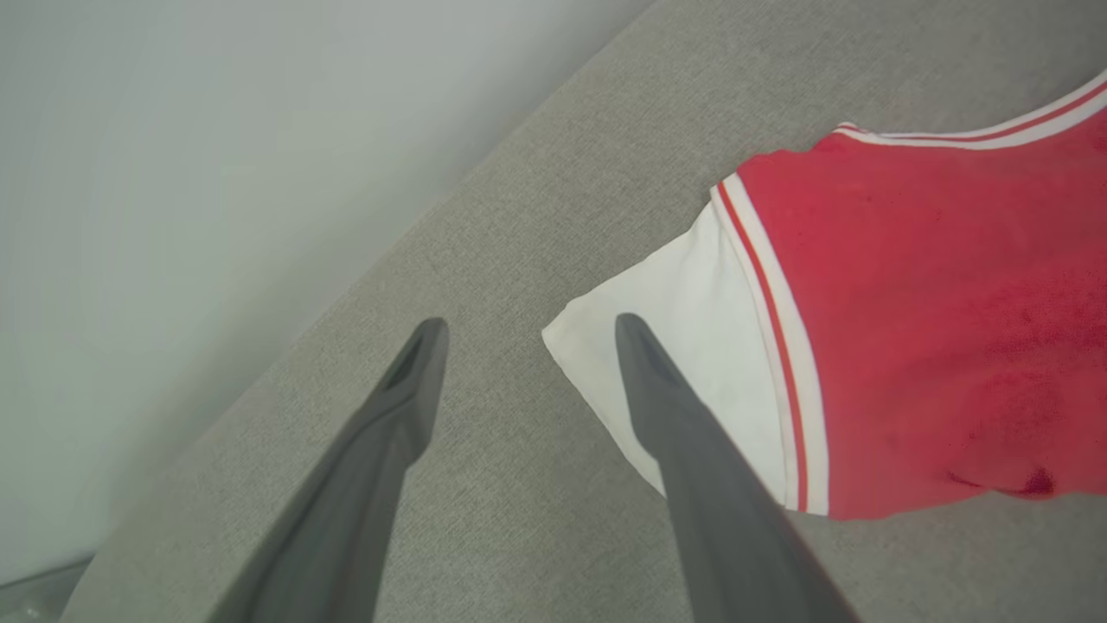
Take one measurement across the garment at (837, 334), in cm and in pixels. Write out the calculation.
True size ≈ 18.6 cm
Opposite edges: (818, 143), (857, 517)
Size in pixels = √((857 − 818)² + (517 − 143)²) = 376 px
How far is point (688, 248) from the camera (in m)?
0.23
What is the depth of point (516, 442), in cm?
23.0
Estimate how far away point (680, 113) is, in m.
0.27
